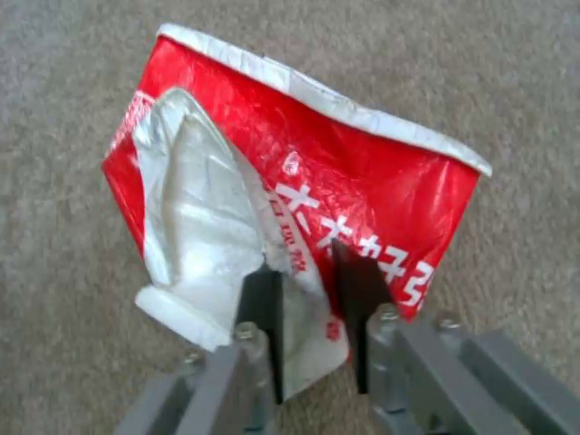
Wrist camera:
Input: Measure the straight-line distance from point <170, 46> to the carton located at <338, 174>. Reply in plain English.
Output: The direct distance between point <170, 46> and the carton located at <338, 174> works out to 9.0 cm.
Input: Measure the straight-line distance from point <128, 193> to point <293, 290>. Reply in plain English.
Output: The direct distance between point <128, 193> and point <293, 290> works out to 7.4 cm.
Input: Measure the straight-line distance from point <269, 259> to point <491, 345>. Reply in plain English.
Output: The direct distance between point <269, 259> and point <491, 345> works out to 7.1 cm.
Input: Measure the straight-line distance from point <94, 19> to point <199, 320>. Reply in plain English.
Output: The direct distance between point <94, 19> and point <199, 320> works out to 14.4 cm.
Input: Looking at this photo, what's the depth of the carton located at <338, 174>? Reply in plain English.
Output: The camera depth at the carton located at <338, 174> is 12.6 cm.
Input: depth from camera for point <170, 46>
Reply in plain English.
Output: The image puts point <170, 46> at a depth of 13.8 cm.
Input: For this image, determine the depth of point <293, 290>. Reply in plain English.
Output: The range from the camera to point <293, 290> is 11.6 cm.
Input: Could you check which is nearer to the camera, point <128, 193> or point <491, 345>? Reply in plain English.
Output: Of the two, point <128, 193> and point <491, 345>, the one nearest the camera is point <491, 345>.
